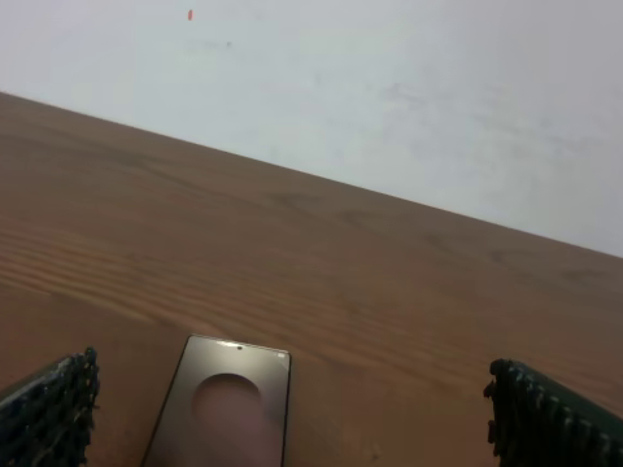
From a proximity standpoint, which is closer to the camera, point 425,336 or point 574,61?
point 425,336

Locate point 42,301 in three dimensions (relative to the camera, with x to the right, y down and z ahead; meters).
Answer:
(-0.194, 0.049, 0.297)

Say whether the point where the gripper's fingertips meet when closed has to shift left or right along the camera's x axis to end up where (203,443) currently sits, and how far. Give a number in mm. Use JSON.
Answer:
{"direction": "left", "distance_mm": 60}

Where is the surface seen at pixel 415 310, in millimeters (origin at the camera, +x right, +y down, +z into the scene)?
(100, 74, 408)

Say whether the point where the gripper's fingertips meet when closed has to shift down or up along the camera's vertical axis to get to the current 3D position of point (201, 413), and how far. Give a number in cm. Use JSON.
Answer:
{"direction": "down", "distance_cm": 7.8}

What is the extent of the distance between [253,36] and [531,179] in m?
0.434

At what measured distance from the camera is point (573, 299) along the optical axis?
0.510 m

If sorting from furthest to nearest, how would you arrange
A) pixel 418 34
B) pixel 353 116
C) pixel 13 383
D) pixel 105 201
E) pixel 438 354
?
pixel 353 116
pixel 418 34
pixel 105 201
pixel 438 354
pixel 13 383

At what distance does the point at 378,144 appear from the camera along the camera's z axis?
587mm

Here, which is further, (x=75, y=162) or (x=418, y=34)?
(x=418, y=34)

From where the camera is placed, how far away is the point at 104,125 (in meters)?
0.569

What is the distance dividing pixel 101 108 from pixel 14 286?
35.8 centimetres

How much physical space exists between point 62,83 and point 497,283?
62.0cm

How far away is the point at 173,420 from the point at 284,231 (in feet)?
0.816

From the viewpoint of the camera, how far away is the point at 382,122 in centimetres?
57.1

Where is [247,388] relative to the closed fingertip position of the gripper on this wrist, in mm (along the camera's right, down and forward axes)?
(-41, 71, 188)

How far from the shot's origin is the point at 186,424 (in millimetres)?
250

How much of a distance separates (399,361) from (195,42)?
453 mm

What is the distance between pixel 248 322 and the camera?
336mm

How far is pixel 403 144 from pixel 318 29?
187 millimetres

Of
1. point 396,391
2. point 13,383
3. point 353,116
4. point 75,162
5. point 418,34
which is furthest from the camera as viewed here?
point 353,116

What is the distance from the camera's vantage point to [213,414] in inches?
10.25

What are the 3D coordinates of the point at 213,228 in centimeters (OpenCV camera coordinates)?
(-10.1, -0.5, 43.2)

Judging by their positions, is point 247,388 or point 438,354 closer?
point 247,388

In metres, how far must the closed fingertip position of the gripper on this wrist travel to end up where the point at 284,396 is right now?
0.207

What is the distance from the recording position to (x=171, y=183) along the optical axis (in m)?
0.487

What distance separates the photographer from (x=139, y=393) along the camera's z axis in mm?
260
